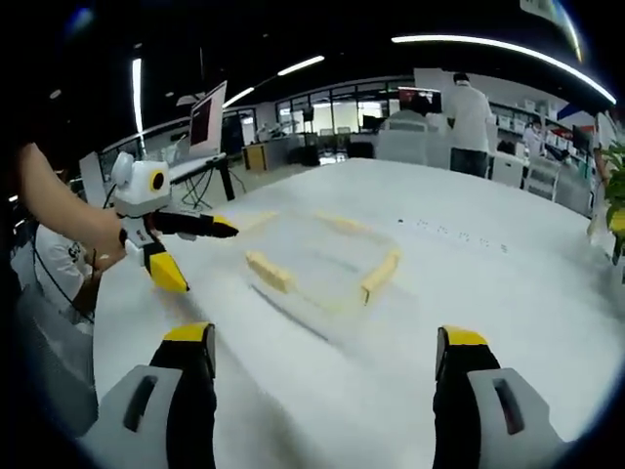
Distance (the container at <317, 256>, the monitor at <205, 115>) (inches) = 26.2
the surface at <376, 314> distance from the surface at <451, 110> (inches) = 113.8
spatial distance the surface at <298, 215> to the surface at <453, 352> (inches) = 16.1
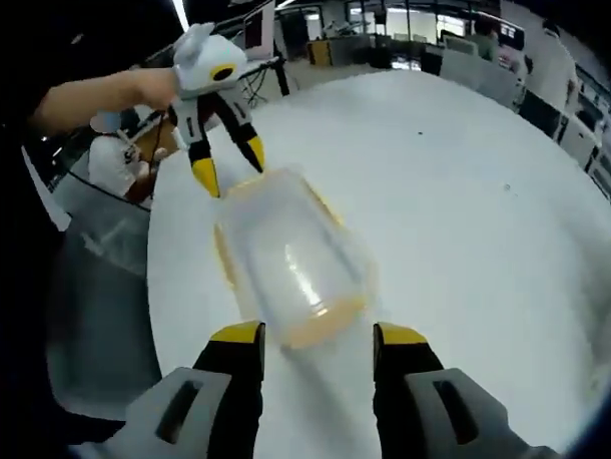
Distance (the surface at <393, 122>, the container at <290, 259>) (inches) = 14.8
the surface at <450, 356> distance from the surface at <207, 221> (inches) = 15.0
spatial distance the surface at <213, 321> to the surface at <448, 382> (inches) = 9.8
